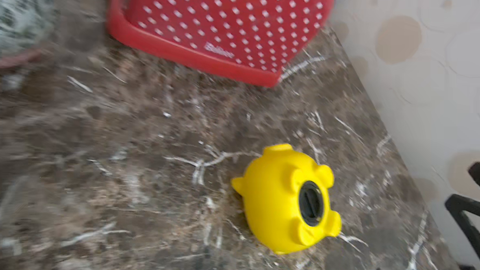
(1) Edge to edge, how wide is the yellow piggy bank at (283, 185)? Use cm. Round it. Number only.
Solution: 11
